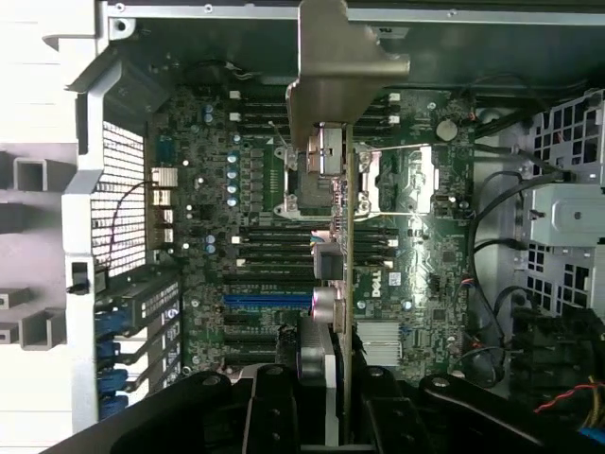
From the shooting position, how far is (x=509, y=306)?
1.219ft

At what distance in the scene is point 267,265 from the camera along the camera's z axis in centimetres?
36.4

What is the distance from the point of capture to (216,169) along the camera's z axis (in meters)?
0.36

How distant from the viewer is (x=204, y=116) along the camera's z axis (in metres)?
0.35

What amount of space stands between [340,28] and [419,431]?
9.1 cm

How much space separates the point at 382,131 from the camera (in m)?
0.35

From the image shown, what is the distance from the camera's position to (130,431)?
7.7cm

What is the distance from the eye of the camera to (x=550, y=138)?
1.122ft

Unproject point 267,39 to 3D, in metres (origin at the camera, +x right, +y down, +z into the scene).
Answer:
(-0.022, -0.126, 0.243)

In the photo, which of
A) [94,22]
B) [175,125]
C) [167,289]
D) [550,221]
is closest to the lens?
[94,22]

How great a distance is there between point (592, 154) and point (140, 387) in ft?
1.29

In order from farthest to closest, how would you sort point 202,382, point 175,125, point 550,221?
1. point 175,125
2. point 550,221
3. point 202,382

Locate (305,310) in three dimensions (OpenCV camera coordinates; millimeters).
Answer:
(4, 79, 370)

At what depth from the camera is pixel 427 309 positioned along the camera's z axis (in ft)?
1.21

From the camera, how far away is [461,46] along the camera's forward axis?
0.25m

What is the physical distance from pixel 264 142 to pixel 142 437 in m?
0.31

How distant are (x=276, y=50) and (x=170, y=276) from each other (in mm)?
213

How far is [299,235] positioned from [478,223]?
0.560ft

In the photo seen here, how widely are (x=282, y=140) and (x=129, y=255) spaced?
17.0 cm

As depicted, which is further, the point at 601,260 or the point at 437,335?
the point at 437,335

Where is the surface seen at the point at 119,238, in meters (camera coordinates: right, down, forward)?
(-0.137, 0.006, 0.279)

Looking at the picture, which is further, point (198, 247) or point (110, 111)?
point (198, 247)

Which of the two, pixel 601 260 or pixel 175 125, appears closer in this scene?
pixel 601 260
